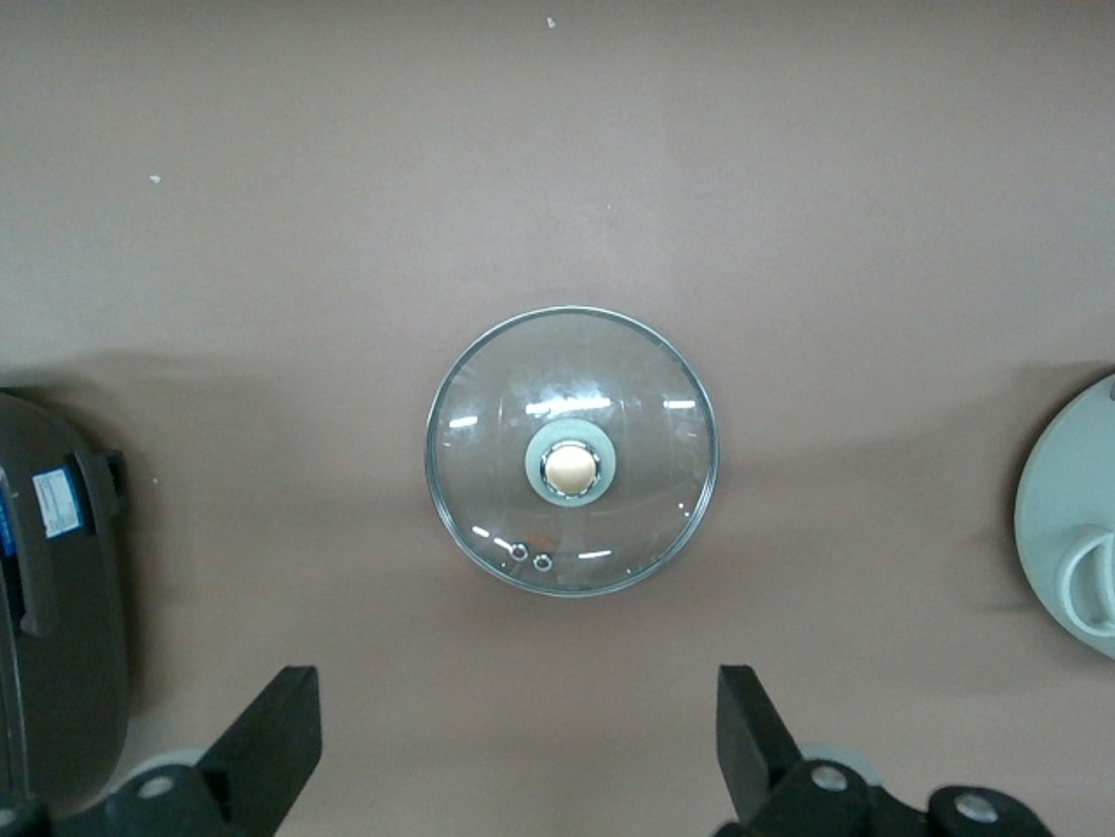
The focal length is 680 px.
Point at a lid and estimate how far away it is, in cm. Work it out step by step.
Location: (570, 431)
Opposite edges: (427, 451), (716, 451)
Apparent span = 716 - 427 = 289 px
True span: about 23.9 cm
Distance = focal length * true span / apparent span = 680 * 23.9 / 289 = 56.2 cm
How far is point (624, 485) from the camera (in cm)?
56.4
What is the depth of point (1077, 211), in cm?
53.5
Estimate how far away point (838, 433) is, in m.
0.558
